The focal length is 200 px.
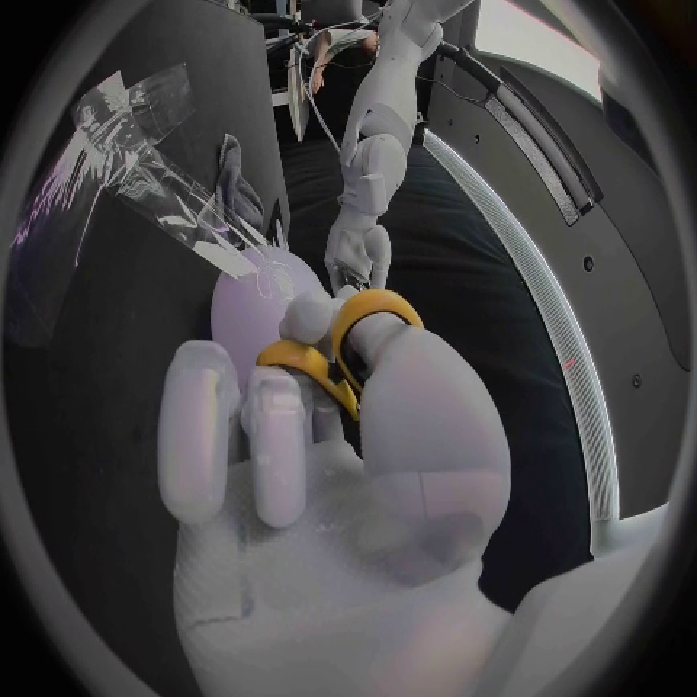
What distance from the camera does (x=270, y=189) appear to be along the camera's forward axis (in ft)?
1.513

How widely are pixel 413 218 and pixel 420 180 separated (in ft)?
2.121

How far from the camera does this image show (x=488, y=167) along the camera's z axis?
3.836 feet

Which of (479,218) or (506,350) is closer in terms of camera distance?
(506,350)

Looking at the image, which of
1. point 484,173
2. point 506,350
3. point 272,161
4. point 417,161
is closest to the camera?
point 272,161

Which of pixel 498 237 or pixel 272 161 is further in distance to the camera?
pixel 498 237

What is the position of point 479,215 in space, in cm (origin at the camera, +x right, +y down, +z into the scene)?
(124.8, -96.4, 137.2)

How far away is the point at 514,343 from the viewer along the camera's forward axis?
89.2 cm

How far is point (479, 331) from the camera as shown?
3.018ft

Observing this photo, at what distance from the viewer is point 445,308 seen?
97.3 centimetres

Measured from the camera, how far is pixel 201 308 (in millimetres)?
205

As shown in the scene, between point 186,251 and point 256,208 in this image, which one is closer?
point 186,251

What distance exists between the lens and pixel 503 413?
0.745m

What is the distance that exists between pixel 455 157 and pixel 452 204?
2.176 feet

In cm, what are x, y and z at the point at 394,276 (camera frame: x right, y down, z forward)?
(28.7, -31.8, 104.5)

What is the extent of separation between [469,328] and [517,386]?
37.7cm

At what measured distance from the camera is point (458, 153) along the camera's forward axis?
1479mm

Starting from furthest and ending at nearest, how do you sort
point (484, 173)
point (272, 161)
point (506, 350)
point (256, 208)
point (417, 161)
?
point (417, 161), point (484, 173), point (506, 350), point (272, 161), point (256, 208)

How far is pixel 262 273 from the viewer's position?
0.586 feet

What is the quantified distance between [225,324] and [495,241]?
1.874 metres

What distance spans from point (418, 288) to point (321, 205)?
880 mm

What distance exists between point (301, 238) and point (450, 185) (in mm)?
1634

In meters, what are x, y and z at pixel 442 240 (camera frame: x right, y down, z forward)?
(0.698, -0.605, 1.197)
